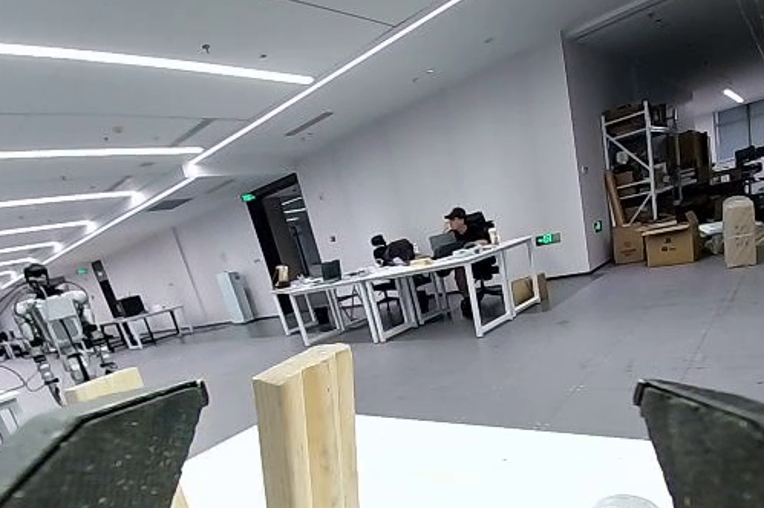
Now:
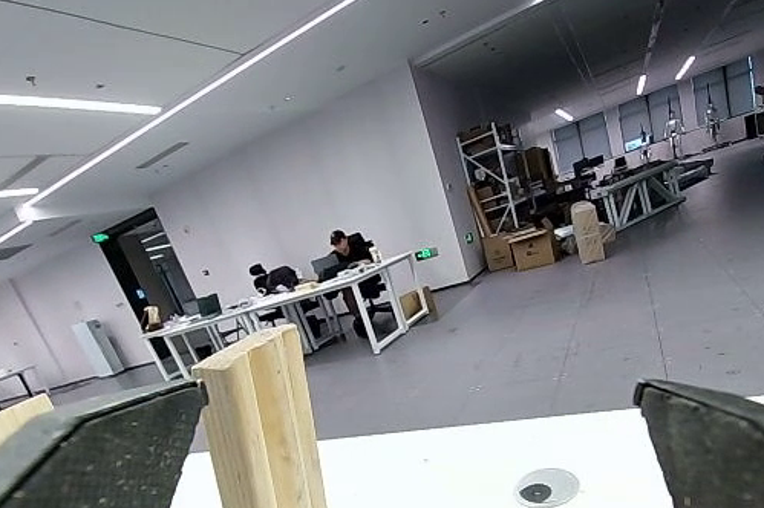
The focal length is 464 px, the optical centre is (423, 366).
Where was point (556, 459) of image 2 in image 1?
[643, 488]
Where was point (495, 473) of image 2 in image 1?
[571, 490]
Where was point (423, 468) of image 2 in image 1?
[496, 468]
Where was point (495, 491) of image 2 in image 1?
out of view
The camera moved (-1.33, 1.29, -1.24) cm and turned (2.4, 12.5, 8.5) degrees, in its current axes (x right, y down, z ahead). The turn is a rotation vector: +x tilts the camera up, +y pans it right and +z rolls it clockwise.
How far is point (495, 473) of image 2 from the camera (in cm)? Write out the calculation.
Match in image 1: (571, 490)
Lens distortion: small
With the camera's turn undone = (571, 490) rotated by (-2.4, -12.5, -8.5) degrees = (484, 489)
Parallax in y = 489 - 473 = 16 px
Pixels from centre = 489 - 366 = 123 px
Depth = (focal length * move down - pixels from centre * move ahead) / parallax = (464 * 1.29 - 123 * (-1.24)) / 16 = (598.56 - (-152.52)) / 16 = 751.08 / 16 = 46.9 cm
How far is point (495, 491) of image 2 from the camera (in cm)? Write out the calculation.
Match in image 1: out of view, so can't triangulate
Depth by eye: about 43.9 cm
